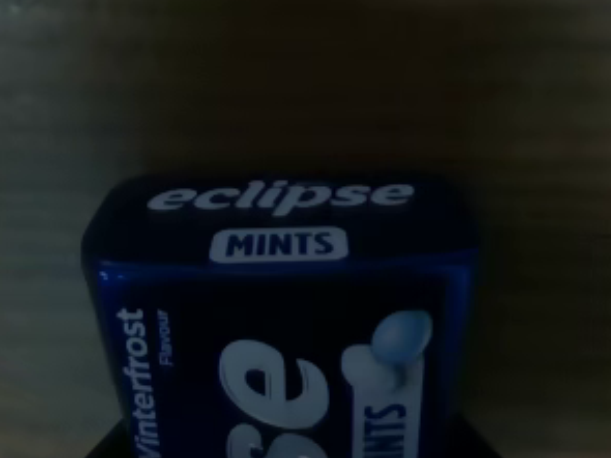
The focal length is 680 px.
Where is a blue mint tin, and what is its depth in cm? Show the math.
Pixel: (280, 371)
Opposite edges: (112, 370), (456, 370)
Size in the image = 456 - 112 = 344 px
True size ≈ 3.3 cm
Distance from the camera = focal length × true size / size in the image = 680 × 3.3 / 344 = 6.5 cm
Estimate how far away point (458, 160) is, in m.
0.082
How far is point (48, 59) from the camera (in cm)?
7.7
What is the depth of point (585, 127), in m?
0.081
